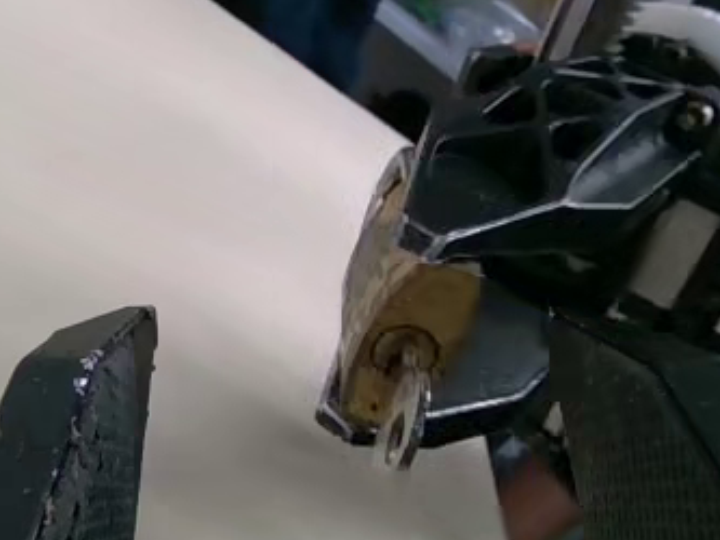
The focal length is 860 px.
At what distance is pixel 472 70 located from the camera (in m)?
0.148

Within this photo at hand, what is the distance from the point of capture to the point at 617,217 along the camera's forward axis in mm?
115

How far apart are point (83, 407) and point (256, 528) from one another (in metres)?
0.193

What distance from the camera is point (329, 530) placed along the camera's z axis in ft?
0.902

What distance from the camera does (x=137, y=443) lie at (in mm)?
96

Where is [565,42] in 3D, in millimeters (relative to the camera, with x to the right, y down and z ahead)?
(35, -39, 149)

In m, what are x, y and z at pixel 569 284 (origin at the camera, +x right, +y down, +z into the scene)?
(0.037, 0.003, 0.156)

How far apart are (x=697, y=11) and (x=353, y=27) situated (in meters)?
0.721

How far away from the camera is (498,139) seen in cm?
11.0

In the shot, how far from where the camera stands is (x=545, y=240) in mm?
107

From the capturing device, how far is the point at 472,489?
356 mm

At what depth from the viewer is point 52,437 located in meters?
0.067

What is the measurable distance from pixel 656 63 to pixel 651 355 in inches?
3.52

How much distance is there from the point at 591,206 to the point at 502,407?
0.051m

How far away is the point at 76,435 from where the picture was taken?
0.069 m

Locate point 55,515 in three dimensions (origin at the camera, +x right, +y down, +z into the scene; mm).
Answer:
(-23, 19, 63)

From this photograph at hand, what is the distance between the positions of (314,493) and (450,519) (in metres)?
0.068
